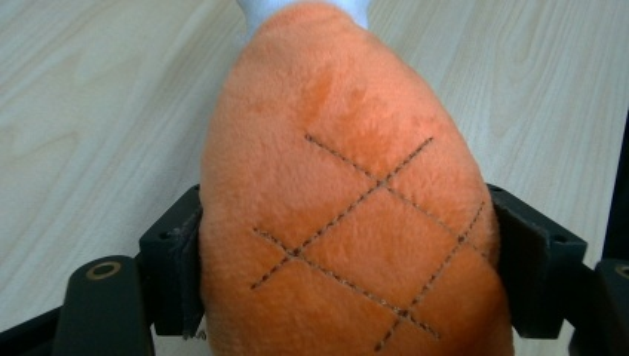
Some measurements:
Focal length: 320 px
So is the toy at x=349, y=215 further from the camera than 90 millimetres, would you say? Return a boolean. False
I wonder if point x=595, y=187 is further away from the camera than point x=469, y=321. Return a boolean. True
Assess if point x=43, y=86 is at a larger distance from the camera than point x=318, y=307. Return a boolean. True
